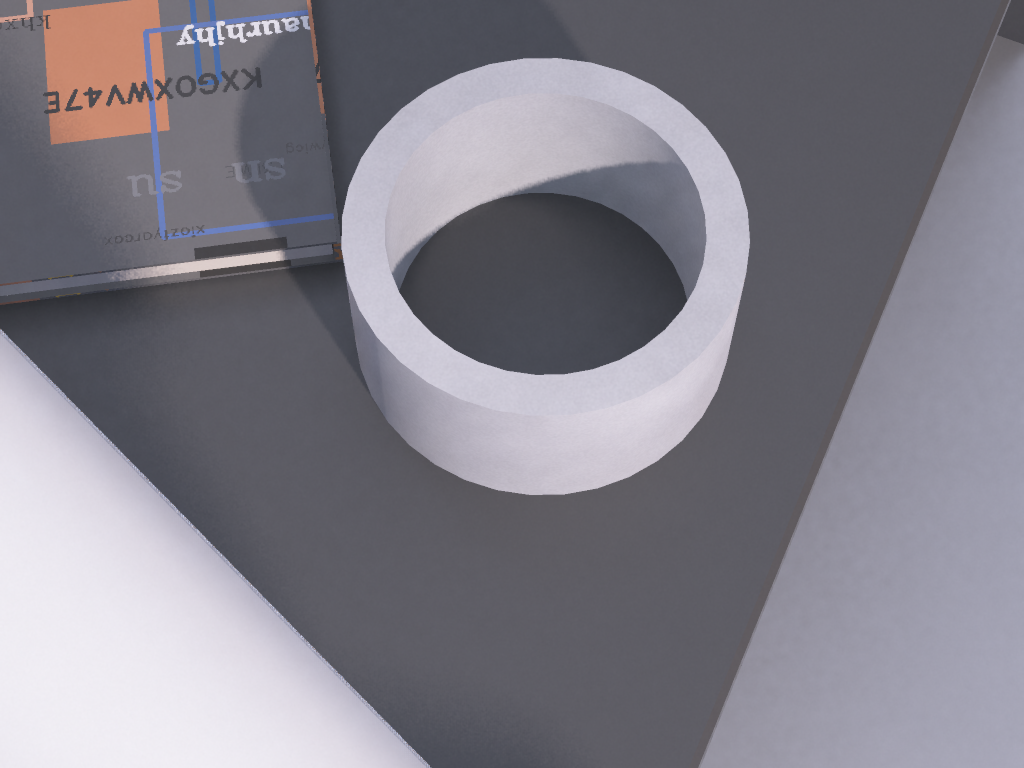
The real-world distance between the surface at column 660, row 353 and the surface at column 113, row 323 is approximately 6 inches.
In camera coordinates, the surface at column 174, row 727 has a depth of 8 inches.
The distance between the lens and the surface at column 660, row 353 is 19 inches.
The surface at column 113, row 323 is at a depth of 21 inches.
